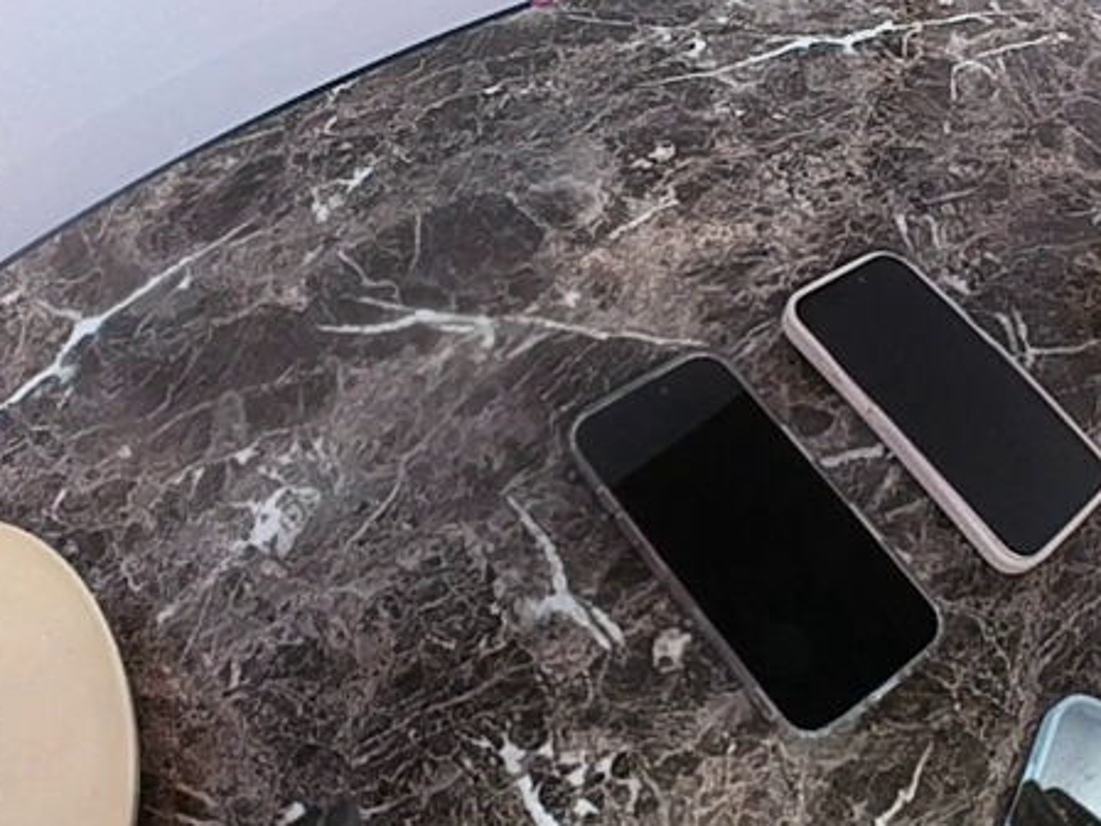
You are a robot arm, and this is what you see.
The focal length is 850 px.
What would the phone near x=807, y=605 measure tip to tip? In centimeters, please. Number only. 15.0
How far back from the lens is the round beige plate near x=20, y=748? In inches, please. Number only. 9.2
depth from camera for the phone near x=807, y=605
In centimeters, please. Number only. 28.7
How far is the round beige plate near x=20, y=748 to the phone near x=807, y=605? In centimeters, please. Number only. 30.3
